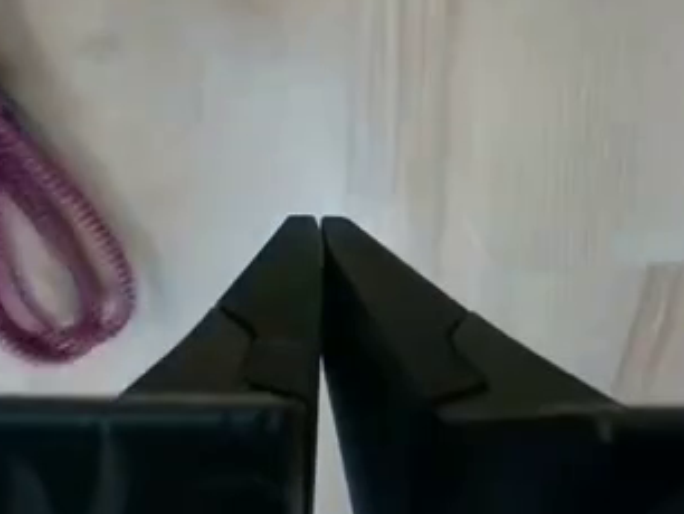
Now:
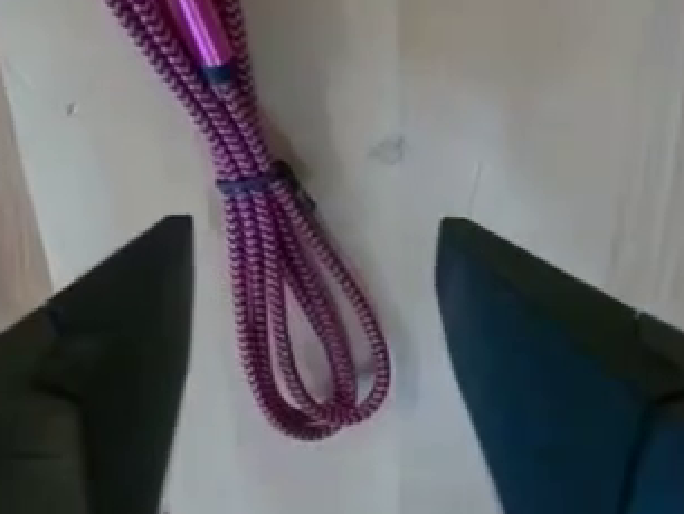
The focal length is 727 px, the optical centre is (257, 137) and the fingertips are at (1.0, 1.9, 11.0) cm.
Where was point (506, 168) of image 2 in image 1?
[226, 63]
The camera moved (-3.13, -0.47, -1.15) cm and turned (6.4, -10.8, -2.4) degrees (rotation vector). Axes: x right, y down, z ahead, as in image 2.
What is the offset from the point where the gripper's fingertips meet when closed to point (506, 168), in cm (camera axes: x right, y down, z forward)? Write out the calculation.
Match in image 1: (226, 63)
Lens distortion: small
Without the rotation = (226, 63) rotated by (-6.4, 10.8, 2.4) degrees = (365, 146)
Shift in x = 365 - 506 = -141 px
Pixels from centre = 365 - 257 = 108 px
Depth = (focal length * move right - pixels from centre * move ahead) / shift = (727 * (-3.13) - 108 * (-1.15)) / (-141) = (-2275.51 - (-124.2)) / (-141) = -2151.31 / (-141) = 15.3 cm
Right of the camera = (x - centre x) * depth / focal length = (506 - 257) * 15.3 / 727 = 5.2 cm
Down from the camera = (y - centre y) * depth / focal length = (168 - 137) * 15.3 / 727 = 0.7 cm
From the fingertips = (right, down, depth) - fingertips = (5.2, 0.7, 15.3) - (1.0, 1.9, 11.0) = (4.2, -1.2, 4.3) cm
Between the fingers? no
